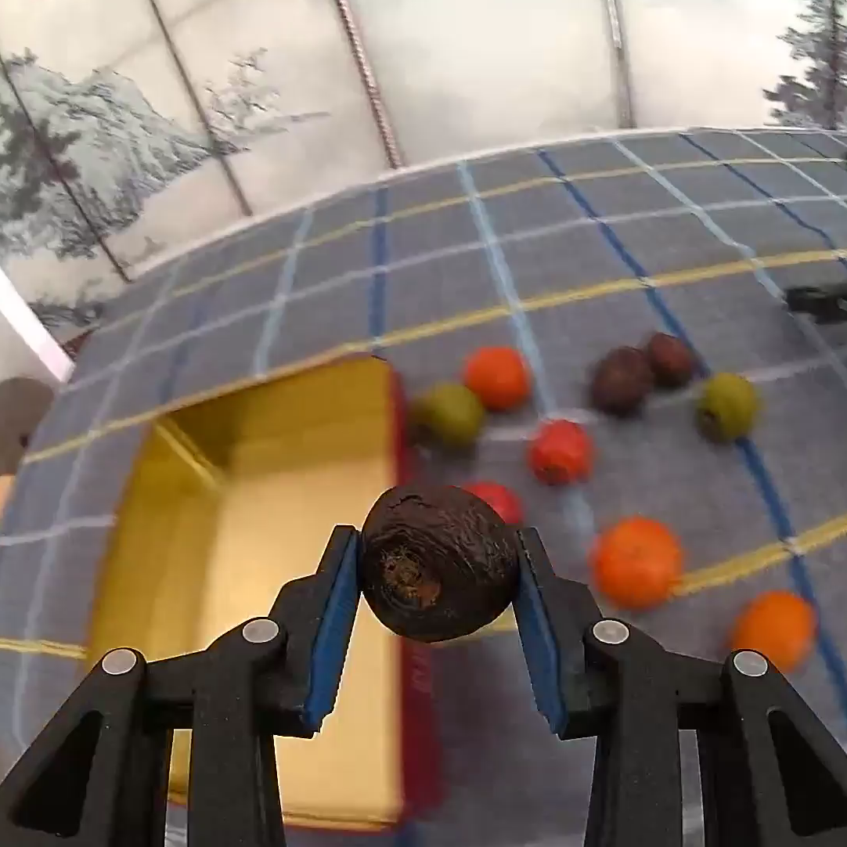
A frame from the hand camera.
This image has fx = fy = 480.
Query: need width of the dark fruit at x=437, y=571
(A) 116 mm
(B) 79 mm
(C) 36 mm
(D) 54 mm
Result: C
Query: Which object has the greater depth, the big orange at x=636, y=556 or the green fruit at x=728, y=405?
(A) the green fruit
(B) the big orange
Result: A
